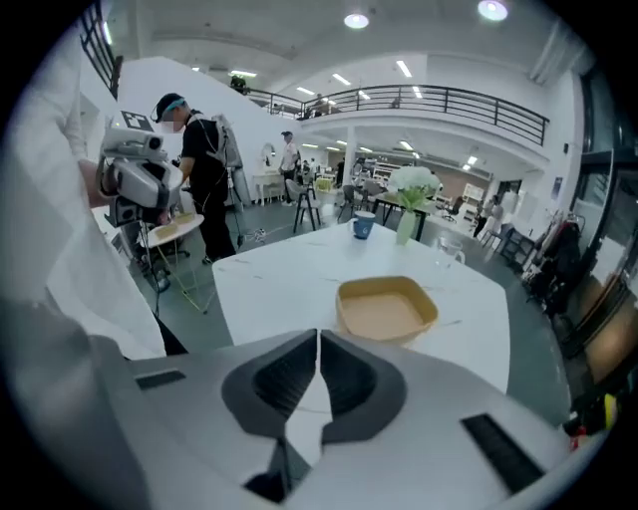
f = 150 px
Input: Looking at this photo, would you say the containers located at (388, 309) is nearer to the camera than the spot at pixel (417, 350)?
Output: no
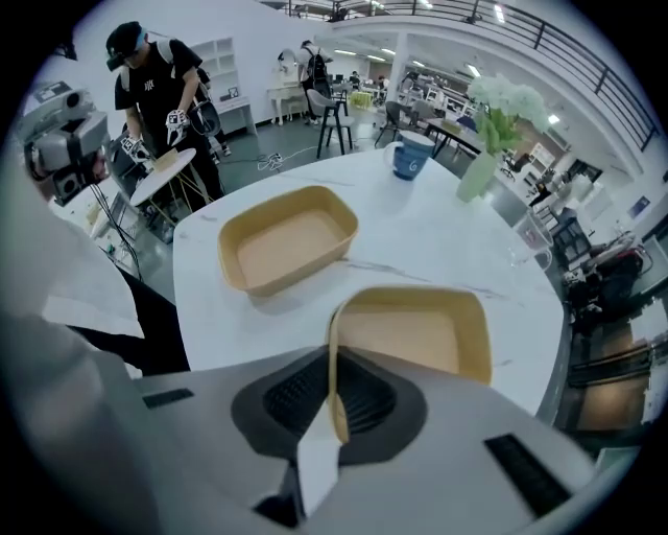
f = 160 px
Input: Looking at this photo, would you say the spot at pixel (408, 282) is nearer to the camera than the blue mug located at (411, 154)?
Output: yes
